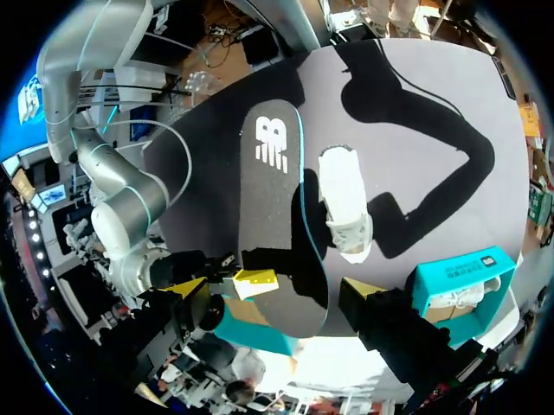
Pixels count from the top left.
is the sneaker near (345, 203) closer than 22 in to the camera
yes
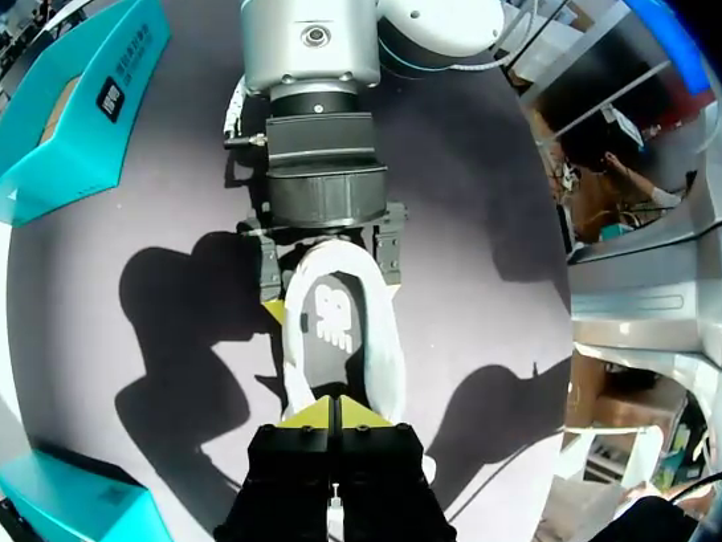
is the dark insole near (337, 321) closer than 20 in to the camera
yes
